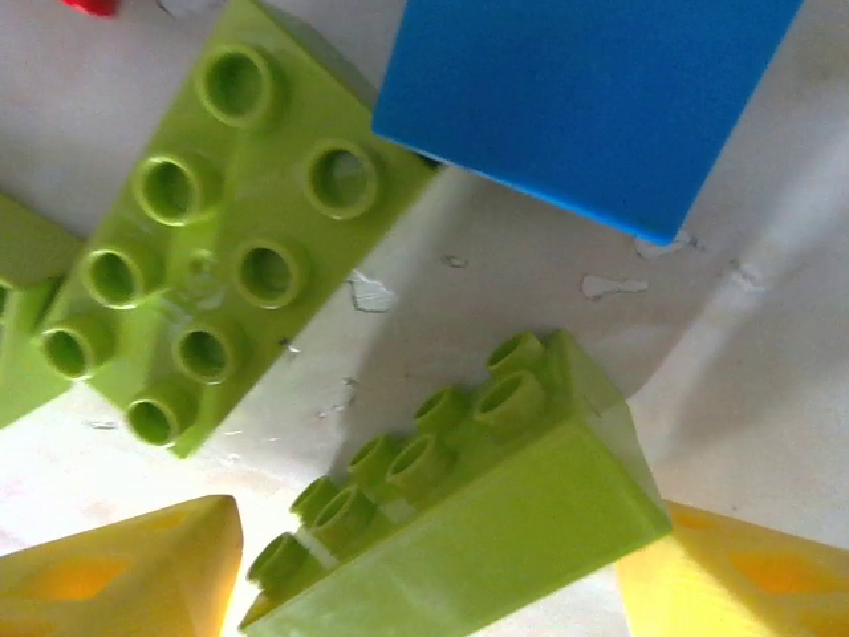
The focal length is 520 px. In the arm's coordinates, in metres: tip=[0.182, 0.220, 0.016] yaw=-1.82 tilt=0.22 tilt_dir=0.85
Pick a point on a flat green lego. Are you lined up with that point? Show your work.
Flat green lego: at (226, 226)
Spot straight below the gripper: (428, 521)
Offset right in the image ≈ -0.026 m
Offset up in the image ≈ 0.053 m
Image right, in the arm's axes = (cos(yaw), sin(yaw)) = (cos(-1.82), sin(-1.82)) = (-0.247, -0.969)
Image up, in the arm's axes = (-sin(yaw), cos(yaw)) = (0.969, -0.247)
Move = offset right × image right + offset up × image up = -0.026 × (-0.247, -0.969) + 0.053 × (0.969, -0.247) = (0.058, 0.012) m
Goal = tip + move = (0.182, 0.220) + (0.058, 0.012) = (0.240, 0.232) m
Length of the move = √(0.058² + 0.012²) = 0.059 m
Lined up (within 0.02 m)? 0.059 ≥ 0.02, so no
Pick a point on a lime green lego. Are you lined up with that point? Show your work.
Lime green lego: at (464, 531)
Spot straight below the gripper: (428, 521)
Offset right in the image ≈ 0.008 m
Offset up in the image ≈ 0.017 m
Image right, in the arm's axes = (cos(yaw), sin(yaw)) = (cos(-1.82), sin(-1.82)) = (-0.247, -0.969)
Image up, in the arm's axes = (-sin(yaw), cos(yaw)) = (0.969, -0.247)
Move = offset right × image right + offset up × image up = 0.008 × (-0.247, -0.969) + 0.017 × (0.969, -0.247) = (0.014, -0.012) m
Goal = tip + move = (0.182, 0.220) + (0.014, -0.012) = (0.196, 0.208) m
Length of the move = √(0.014² + (-0.012)²) = 0.018 m
Lined up (within 0.02 m)? 0.018 < 0.02, so yes
